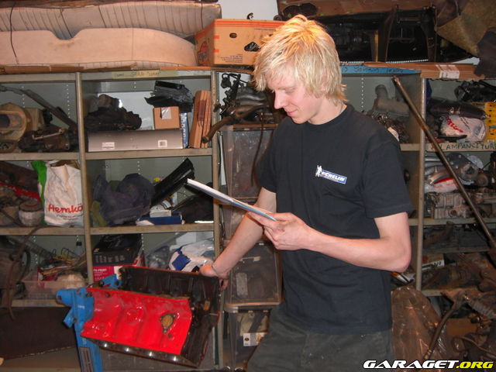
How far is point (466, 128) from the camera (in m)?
3.071
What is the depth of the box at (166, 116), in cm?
311.2
